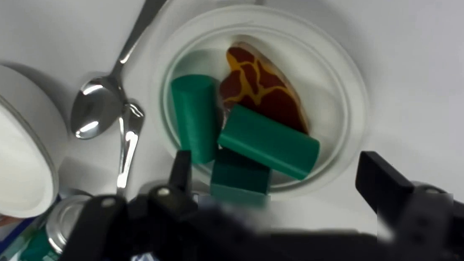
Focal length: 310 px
[request] Please say whether the round white plate at pixel <356, 101> appears left or right of the cream bowl at pixel <39, 101> in the photo.
A) right
B) left
[reply] A)
[request] To get to the darker green block at pixel <240, 172>, does the cream bowl at pixel <39, 101> need to travel up or down in the frame?
A) up
B) down
[reply] B)
[request] Relative to the darker green block at pixel <240, 172>, is the cream bowl at pixel <39, 101> on the left or the right in the image?
A) right
B) left
[reply] B)
